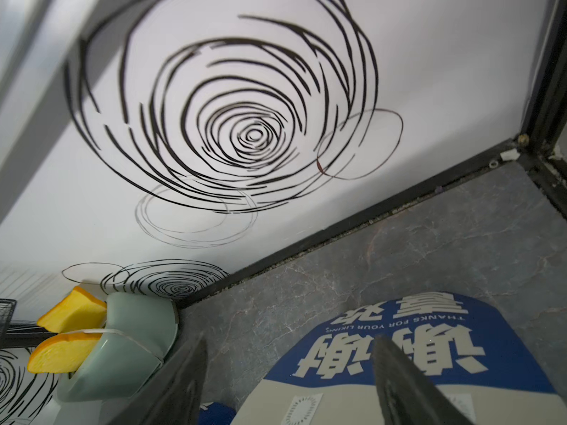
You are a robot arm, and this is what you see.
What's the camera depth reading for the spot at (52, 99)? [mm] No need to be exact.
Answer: 220
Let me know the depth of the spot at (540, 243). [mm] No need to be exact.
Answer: 277
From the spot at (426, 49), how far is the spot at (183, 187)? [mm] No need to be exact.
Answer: 332
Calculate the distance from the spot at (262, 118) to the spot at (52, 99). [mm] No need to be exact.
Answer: 193
